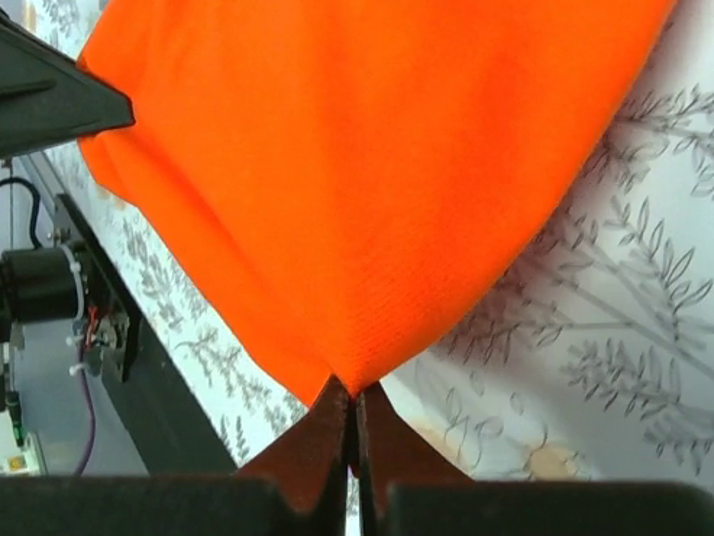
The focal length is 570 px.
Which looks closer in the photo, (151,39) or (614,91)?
(614,91)

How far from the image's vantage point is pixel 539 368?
165 millimetres

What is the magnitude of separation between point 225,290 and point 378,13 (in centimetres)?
10.3

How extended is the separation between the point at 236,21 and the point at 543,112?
12.5 cm

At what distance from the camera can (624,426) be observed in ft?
0.480

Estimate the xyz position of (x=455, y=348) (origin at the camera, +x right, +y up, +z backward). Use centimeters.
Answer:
(3.3, -2.7, -18.8)

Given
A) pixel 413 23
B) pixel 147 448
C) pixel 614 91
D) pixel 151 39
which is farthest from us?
pixel 147 448

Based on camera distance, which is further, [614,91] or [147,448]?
[147,448]

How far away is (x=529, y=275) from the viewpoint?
6.50 inches

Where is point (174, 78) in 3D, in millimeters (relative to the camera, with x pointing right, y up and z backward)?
(-77, 79, -244)

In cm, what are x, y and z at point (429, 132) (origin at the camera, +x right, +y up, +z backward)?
(1.9, 3.4, -14.8)

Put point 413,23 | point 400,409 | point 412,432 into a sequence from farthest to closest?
point 400,409 > point 413,23 > point 412,432

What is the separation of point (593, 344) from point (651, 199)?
40 mm

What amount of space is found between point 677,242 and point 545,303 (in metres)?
0.039

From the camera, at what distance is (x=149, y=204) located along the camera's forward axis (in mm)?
246

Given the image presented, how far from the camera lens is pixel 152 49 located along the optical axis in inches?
9.99

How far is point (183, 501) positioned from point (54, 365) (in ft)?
2.290

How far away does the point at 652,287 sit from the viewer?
0.139 m

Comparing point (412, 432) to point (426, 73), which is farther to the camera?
point (426, 73)

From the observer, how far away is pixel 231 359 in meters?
0.309

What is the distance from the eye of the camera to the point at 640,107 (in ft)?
0.455

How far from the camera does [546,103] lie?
0.137 m

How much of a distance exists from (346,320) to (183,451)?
284mm
